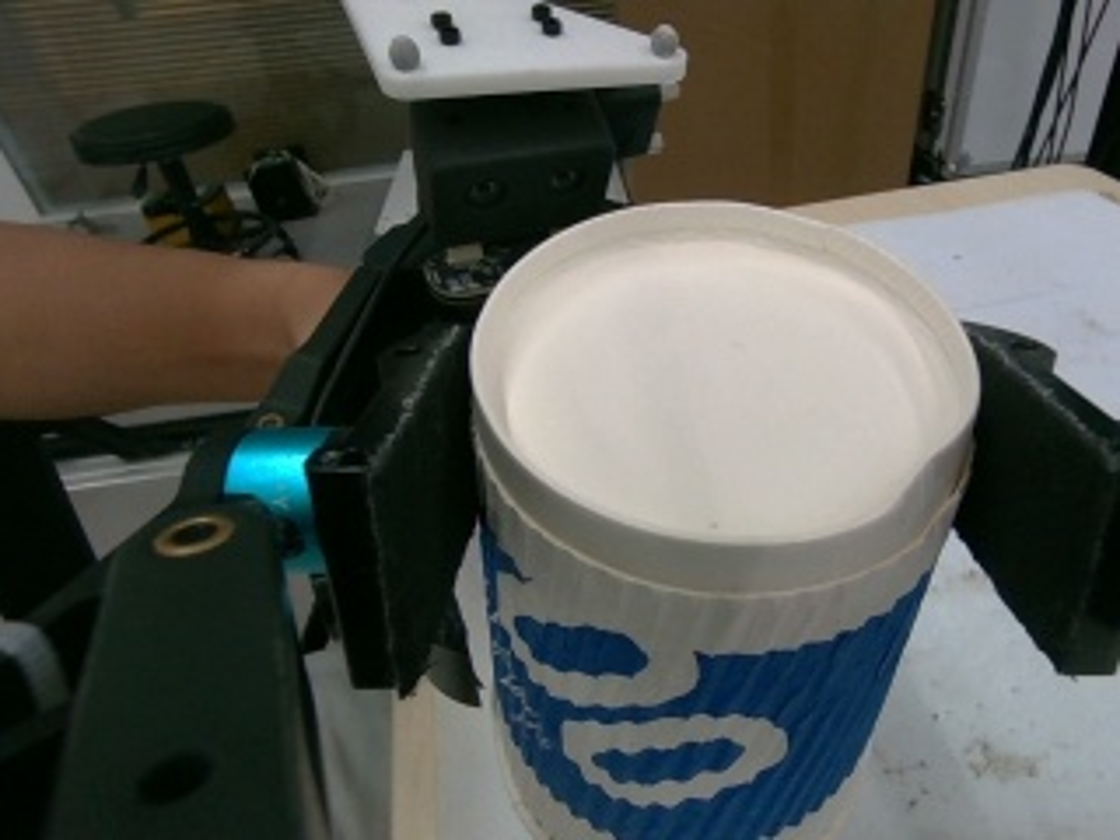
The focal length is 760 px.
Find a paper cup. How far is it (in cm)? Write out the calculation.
Position in the image: (726, 369)
Edge pixels: (488, 521), (950, 521)
Span in pixels = 950 - 488 = 462 px
Real span ≈ 5.2 cm
Depth = focal length · real span / span in pixels = 760 · 5.2 / 462 = 8.6 cm
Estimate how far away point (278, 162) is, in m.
2.473
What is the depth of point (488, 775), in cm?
24.8
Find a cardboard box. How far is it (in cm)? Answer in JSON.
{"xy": [789, 117], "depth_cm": 188.4}
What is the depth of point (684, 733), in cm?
8.8
